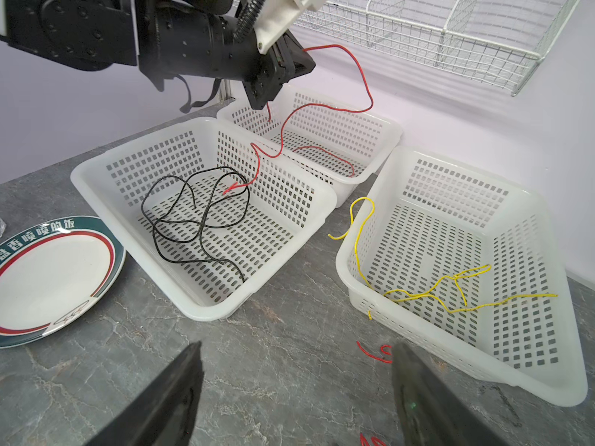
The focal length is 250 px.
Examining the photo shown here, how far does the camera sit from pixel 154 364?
1.046 ft

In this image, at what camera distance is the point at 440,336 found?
10.34 inches

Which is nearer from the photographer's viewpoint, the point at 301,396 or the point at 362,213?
the point at 301,396

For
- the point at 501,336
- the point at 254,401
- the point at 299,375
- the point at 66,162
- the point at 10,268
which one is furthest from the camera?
the point at 66,162

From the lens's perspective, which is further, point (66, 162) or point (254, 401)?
point (66, 162)

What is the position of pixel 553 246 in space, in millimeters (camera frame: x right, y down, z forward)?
(365, 32, 358)

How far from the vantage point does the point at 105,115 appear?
24.03 inches

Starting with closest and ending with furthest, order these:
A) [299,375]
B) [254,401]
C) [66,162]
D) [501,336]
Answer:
[254,401]
[299,375]
[501,336]
[66,162]

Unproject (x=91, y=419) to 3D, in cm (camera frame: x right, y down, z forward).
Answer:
(-22.6, 20.2, 28.1)

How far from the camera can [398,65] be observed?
1.650 feet

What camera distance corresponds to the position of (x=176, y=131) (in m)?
0.474

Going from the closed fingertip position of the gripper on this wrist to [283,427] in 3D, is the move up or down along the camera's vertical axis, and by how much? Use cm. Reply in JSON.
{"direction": "down", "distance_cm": 16.9}

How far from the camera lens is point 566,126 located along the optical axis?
0.397 meters

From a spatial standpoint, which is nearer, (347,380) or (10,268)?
(347,380)

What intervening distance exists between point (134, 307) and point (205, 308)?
0.175 metres

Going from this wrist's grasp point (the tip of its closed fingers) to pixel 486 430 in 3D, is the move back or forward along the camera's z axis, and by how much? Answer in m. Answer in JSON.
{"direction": "back", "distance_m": 0.040}

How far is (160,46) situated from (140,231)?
303mm

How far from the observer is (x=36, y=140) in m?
0.530

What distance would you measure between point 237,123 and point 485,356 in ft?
1.859

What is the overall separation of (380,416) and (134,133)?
793 mm

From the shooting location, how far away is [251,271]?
0.405m

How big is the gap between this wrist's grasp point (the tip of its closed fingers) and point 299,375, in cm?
26.5

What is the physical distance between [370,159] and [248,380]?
0.508 m

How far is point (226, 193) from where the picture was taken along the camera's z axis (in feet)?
1.665

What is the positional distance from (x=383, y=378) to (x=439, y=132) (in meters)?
0.448

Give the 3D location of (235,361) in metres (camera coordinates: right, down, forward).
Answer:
(-0.079, 0.167, 0.328)

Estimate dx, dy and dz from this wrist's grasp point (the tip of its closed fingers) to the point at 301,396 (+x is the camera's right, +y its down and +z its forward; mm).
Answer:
(6, 149, 215)
